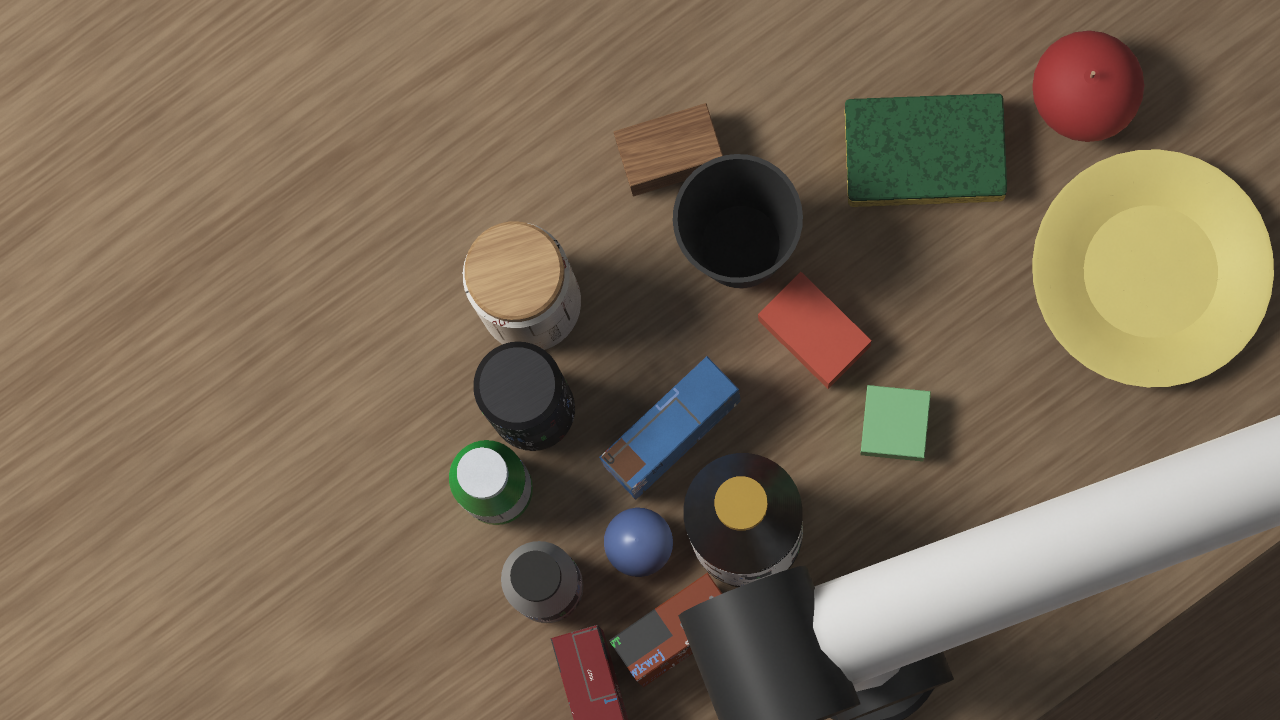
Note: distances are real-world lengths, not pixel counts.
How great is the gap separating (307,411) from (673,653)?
29.6cm

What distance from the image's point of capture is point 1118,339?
2379mm

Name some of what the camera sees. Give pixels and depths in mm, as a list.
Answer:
- box [661,633]: 2282 mm
- bottle [542,582]: 2281 mm

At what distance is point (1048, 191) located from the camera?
2399mm

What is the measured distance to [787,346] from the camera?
2379mm

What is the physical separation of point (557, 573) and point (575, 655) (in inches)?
2.32

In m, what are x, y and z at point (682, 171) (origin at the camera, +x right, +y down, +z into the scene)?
(0.026, -0.117, 2.375)

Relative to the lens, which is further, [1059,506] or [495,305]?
[495,305]

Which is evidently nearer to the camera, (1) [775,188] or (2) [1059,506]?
(2) [1059,506]

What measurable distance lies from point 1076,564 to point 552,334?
505 mm

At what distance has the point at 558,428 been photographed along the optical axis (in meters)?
2.337

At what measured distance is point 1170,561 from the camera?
1.966 meters

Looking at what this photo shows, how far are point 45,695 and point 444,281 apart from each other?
360mm

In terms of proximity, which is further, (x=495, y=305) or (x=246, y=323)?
(x=246, y=323)

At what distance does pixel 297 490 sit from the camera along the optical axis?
2.397m

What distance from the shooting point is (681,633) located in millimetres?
2282

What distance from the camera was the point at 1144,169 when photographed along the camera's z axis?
2384 mm

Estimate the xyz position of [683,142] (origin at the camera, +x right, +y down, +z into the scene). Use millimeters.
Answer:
(27, -135, 2373)
